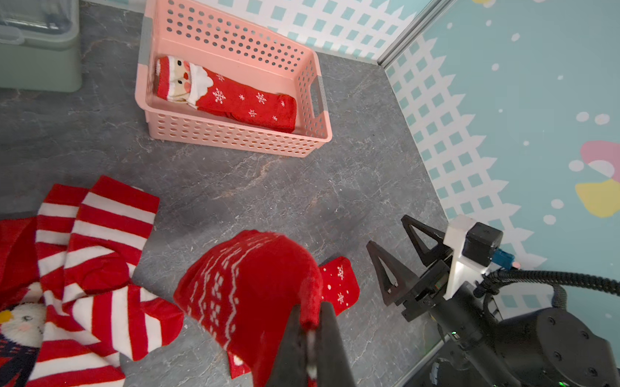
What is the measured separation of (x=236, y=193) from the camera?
408 millimetres

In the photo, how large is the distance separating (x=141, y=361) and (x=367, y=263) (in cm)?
37.9

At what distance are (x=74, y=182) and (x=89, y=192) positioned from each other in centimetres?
5.0

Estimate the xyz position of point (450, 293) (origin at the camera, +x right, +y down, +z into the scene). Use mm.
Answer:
(167, 110, 298)

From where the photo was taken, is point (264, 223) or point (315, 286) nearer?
point (315, 286)

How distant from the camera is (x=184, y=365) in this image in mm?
310

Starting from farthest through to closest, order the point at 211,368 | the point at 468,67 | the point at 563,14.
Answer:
the point at 468,67
the point at 563,14
the point at 211,368

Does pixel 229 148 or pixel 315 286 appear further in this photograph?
pixel 229 148

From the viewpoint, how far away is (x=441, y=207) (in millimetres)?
704

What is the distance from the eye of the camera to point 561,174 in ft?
1.748

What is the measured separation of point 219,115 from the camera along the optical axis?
43.1cm

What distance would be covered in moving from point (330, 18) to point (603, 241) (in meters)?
0.755

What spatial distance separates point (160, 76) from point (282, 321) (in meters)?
0.403

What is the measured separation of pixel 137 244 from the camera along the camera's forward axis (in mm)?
315

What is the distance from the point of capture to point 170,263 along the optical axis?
1.094 feet

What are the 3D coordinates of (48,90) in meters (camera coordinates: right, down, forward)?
(-0.335, -0.124, 0.310)

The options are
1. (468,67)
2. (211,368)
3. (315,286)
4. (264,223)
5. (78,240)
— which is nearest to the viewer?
(315,286)

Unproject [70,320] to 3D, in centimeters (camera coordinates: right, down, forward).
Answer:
(-23.9, 11.8, 25.2)

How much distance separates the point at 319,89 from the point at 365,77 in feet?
1.060

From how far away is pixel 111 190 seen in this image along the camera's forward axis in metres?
0.300

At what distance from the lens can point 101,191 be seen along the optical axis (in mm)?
293

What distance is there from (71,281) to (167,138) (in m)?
0.199

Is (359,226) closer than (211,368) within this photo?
No
